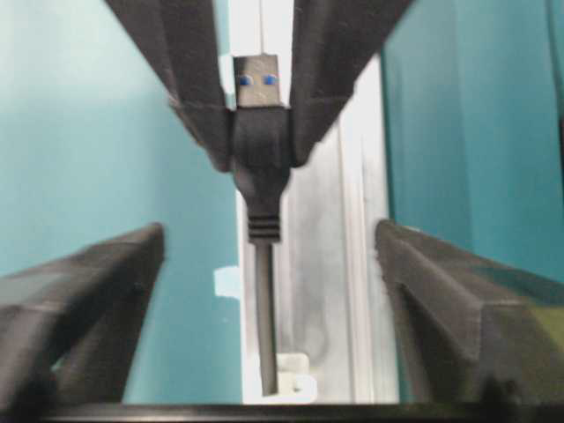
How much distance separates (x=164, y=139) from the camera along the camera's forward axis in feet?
0.809

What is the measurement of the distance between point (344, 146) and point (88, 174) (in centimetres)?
10.9

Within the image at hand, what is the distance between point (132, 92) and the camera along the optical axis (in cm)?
24.8

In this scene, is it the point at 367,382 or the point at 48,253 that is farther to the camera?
the point at 48,253

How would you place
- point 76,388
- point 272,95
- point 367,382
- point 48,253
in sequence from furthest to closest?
point 48,253 → point 367,382 → point 272,95 → point 76,388

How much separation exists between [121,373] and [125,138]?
5.67 inches

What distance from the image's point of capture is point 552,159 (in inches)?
9.91

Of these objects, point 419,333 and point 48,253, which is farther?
point 48,253

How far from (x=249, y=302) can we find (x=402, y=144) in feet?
0.317

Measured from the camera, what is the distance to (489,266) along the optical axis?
0.340 feet

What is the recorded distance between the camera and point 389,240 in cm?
13.4

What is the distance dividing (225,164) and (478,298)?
7.8 centimetres

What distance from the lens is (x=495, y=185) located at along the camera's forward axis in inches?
9.84

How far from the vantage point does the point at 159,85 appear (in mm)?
249

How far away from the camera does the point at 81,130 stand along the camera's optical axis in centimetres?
24.6

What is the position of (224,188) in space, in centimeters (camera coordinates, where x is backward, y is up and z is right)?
(-24.5, 1.4, -2.3)

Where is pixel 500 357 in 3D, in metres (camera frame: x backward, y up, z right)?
(-0.078, -0.019, 0.030)

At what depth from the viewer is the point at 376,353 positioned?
0.217 meters

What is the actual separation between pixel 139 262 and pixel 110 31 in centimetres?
16.1

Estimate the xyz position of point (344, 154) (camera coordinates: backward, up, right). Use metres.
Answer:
(-0.229, 0.026, 0.026)

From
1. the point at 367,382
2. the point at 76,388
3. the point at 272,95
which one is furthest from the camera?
the point at 367,382

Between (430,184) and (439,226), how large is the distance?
0.74 inches
